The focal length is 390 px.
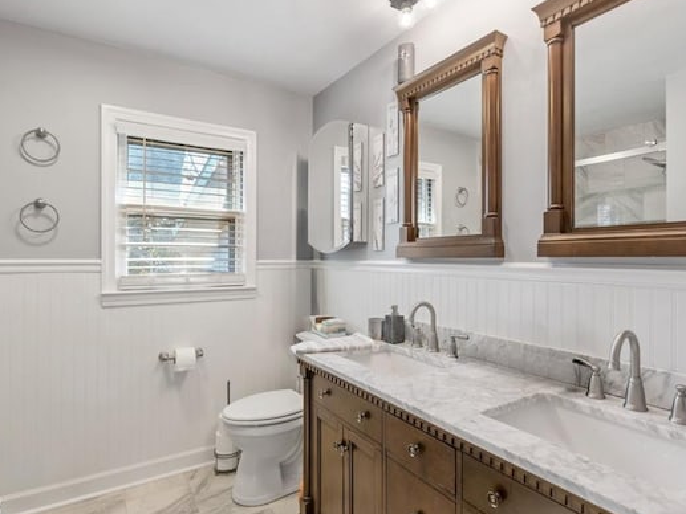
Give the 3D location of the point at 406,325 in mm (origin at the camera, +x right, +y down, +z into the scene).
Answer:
(330, 351, 1981)

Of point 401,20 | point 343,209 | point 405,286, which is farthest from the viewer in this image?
point 343,209

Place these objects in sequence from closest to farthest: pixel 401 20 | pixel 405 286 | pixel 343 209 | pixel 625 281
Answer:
pixel 625 281 < pixel 401 20 < pixel 405 286 < pixel 343 209

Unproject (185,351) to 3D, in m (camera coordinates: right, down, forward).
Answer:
(-0.97, 0.58, 2.44)

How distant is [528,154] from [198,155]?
2049mm

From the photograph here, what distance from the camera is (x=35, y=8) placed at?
200cm

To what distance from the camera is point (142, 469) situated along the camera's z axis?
2.37 m

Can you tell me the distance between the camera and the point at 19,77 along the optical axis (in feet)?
6.95

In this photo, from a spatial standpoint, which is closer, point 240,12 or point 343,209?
point 240,12

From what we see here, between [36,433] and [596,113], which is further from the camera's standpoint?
[36,433]

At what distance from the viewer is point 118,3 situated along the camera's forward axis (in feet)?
6.41

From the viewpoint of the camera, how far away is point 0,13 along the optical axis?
204 cm

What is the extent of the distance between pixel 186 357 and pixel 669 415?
232cm

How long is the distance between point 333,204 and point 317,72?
0.90 m

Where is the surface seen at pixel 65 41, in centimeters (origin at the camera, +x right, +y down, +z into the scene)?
(-153, -120, 223)

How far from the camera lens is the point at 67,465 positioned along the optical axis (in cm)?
219

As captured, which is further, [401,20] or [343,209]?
[343,209]

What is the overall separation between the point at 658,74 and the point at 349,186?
1.60 meters

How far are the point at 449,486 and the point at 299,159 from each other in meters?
2.43

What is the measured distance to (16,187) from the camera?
82.9 inches

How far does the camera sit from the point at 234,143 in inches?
106

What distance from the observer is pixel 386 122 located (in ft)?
7.26

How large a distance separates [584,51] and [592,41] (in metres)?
0.03
